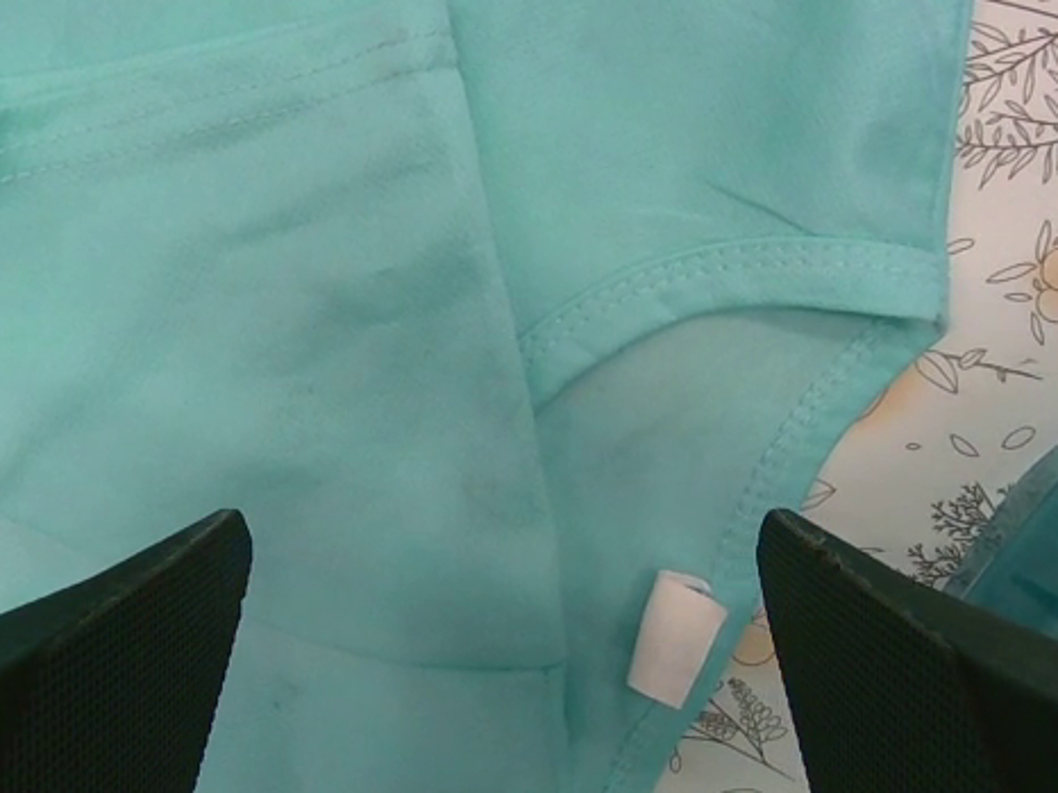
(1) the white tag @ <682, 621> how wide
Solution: 0.6 inches
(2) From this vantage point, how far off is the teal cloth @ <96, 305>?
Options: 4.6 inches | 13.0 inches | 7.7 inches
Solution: 7.7 inches
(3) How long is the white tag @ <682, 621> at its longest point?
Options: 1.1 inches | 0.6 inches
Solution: 1.1 inches
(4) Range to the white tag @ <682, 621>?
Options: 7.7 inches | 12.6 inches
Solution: 7.7 inches
